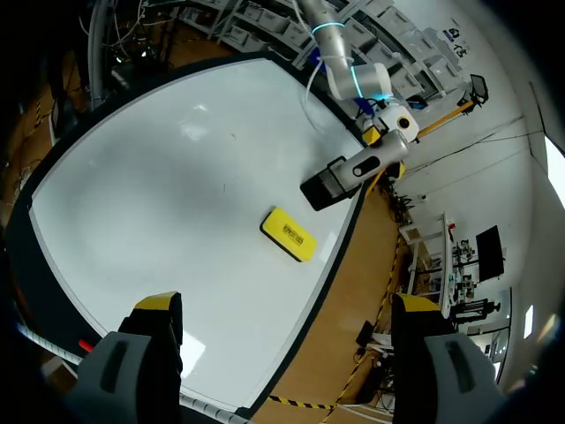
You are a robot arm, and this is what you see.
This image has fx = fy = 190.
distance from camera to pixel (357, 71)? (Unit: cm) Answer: 37.8 centimetres or so.
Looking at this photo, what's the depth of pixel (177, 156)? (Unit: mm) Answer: Looks like 282 millimetres.
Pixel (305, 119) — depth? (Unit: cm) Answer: It's about 51.1 centimetres away.
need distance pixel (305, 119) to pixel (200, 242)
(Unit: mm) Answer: Straight line: 454 millimetres.
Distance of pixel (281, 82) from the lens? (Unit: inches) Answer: Maybe 20.5 inches.
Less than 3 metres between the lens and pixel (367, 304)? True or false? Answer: True
